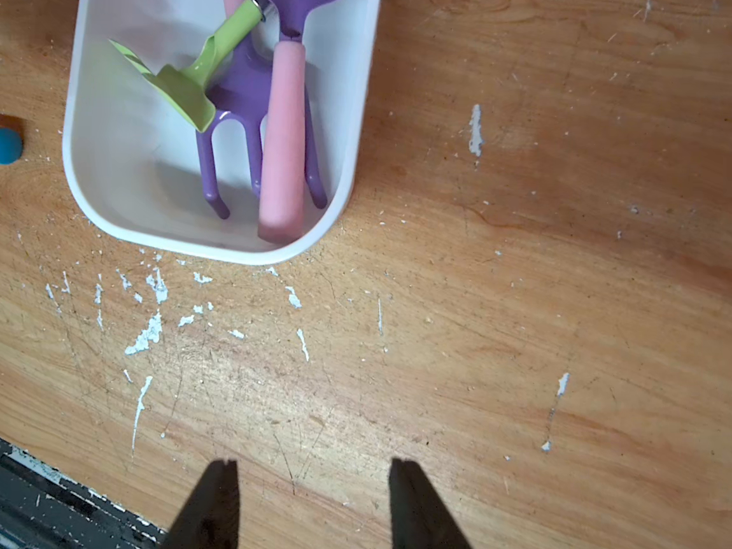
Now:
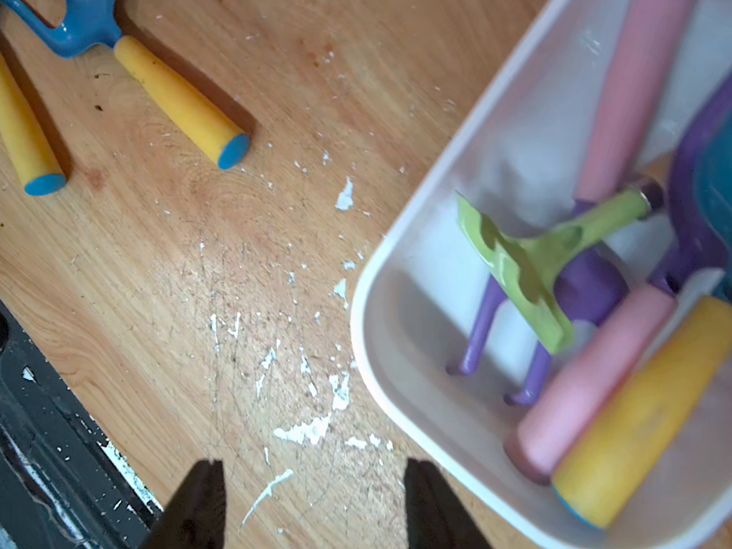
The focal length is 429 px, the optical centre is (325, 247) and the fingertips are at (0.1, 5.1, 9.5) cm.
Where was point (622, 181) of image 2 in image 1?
out of view
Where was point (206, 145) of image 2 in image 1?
out of view
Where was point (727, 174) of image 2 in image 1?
out of view
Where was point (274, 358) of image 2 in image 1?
[101, 291]
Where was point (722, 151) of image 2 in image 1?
out of view
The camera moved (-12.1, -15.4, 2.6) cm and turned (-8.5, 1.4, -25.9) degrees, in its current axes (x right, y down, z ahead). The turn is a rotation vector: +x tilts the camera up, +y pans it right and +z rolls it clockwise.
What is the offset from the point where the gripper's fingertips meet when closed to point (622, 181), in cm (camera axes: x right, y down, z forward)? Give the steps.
In image 1: out of view, so can't triangulate
Depth ≈ 20.9 cm
Right of the camera ≈ 14.5 cm
Down from the camera ≈ -3.0 cm
Offset = (right, down, depth) − fingertips = (14.5, -3.0, 20.9) − (0.1, 5.1, 9.5) = (14.4, -8.1, 11.4) cm
Between the fingers? no
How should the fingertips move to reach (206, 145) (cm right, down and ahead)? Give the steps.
In image 1: out of view, so can't triangulate
Depth ≈ 25.3 cm
Right of the camera ≈ -7.0 cm
Down from the camera ≈ -5.6 cm
Offset = (right, down, depth) − fingertips = (-7.0, -5.6, 25.3) − (0.1, 5.1, 9.5) = (-7.1, -10.7, 15.8) cm
Between the fingers? no
